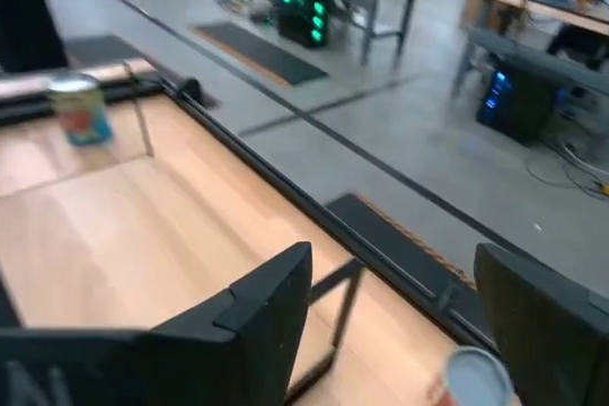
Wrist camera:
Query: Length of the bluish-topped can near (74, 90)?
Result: 11.0 cm
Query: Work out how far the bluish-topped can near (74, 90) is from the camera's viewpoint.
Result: 55.0 cm
